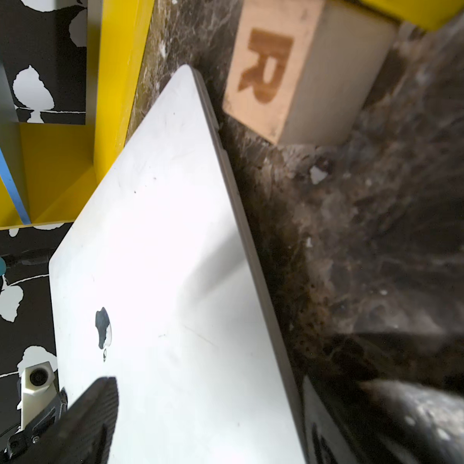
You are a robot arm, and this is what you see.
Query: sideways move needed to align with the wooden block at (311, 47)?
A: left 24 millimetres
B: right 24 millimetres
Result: B: right 24 millimetres
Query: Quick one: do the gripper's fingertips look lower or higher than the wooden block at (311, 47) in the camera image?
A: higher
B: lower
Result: B: lower
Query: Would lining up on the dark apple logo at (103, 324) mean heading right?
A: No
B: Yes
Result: A: No
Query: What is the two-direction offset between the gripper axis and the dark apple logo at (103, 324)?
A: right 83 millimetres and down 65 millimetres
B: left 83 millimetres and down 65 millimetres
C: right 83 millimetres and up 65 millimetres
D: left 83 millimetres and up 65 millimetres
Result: B: left 83 millimetres and down 65 millimetres
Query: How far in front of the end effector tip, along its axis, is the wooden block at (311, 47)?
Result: 8 millimetres
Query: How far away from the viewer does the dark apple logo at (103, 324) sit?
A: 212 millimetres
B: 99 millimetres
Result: A: 212 millimetres
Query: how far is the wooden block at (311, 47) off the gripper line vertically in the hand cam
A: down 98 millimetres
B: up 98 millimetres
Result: B: up 98 millimetres
